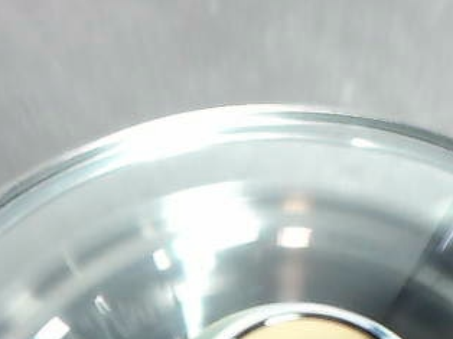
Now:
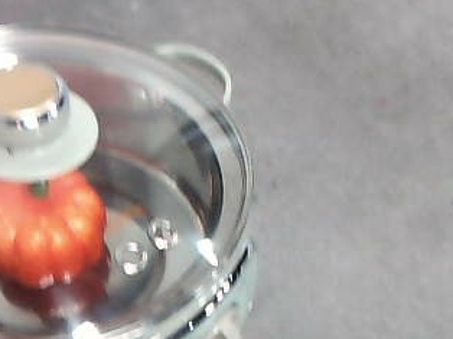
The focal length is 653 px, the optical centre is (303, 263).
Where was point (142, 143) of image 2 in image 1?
out of view
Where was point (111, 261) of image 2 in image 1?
out of view
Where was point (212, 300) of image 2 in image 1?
out of view
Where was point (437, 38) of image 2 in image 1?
out of view
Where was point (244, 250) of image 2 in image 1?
out of view
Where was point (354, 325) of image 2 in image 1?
out of view
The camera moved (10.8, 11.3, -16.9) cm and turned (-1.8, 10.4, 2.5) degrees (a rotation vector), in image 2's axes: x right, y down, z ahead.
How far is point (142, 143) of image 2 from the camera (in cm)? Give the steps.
In image 1: out of view, so can't triangulate
Depth: about 46.5 cm
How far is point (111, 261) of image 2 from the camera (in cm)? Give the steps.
In image 1: out of view, so can't triangulate
Depth: about 48.6 cm
